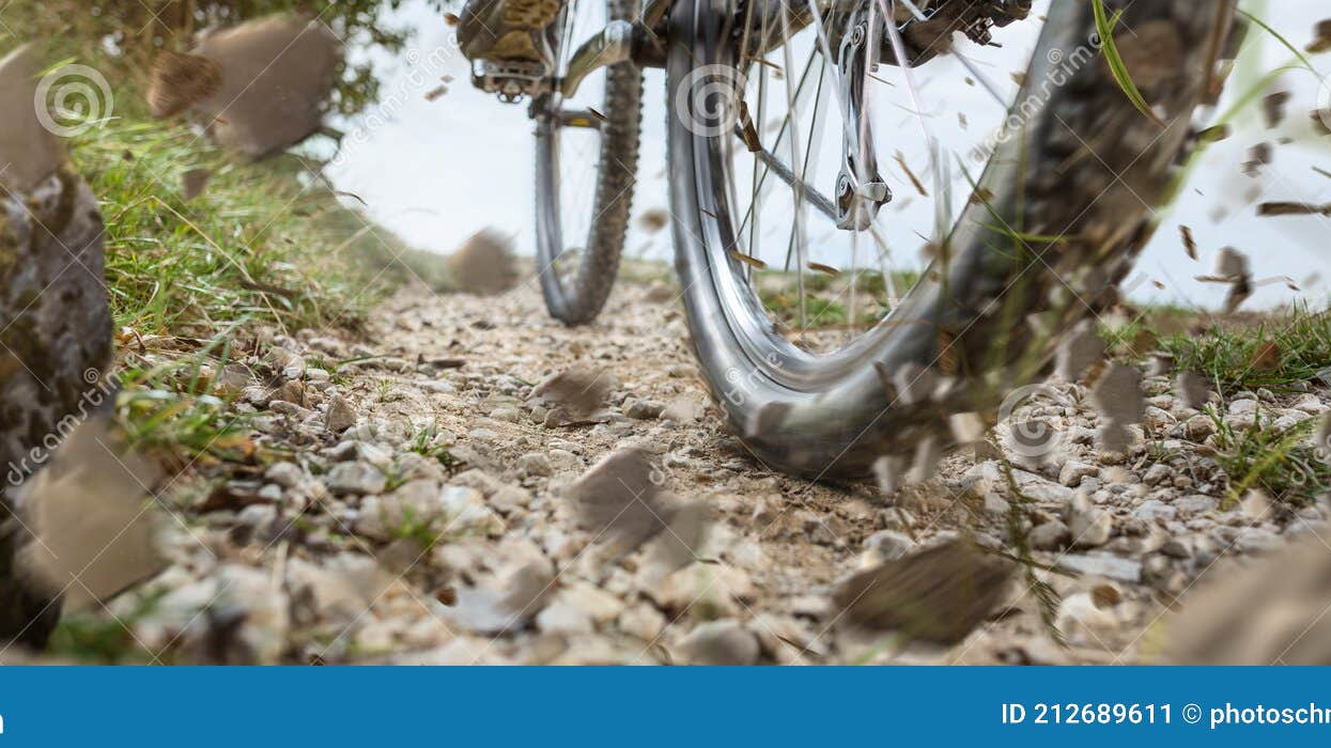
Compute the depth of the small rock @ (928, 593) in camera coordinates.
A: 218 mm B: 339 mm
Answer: B: 339 mm
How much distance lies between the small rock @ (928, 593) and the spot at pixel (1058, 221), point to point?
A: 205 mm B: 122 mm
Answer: B: 122 mm
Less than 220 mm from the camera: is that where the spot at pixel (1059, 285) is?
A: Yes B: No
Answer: B: No
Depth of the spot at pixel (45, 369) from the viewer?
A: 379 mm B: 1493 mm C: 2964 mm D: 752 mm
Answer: A: 379 mm
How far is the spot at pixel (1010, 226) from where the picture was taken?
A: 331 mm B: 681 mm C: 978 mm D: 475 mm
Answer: A: 331 mm
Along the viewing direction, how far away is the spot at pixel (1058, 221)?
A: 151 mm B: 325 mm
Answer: B: 325 mm
